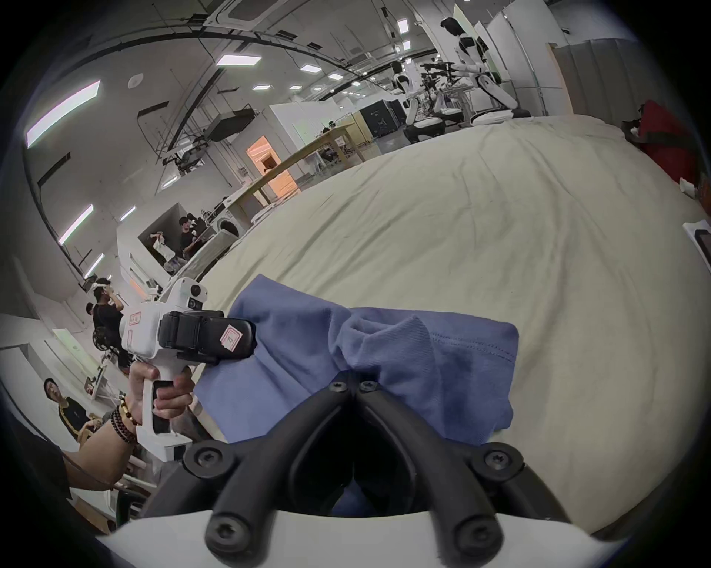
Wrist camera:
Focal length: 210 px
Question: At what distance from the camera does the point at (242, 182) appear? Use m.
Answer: About 6.327m

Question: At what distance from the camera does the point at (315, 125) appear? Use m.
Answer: About 6.193m

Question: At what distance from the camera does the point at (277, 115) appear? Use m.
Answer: About 4.986m

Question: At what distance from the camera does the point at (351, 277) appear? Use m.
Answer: About 0.253m

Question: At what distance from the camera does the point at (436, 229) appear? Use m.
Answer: About 0.241m

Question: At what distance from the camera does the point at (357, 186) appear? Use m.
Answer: About 0.580m

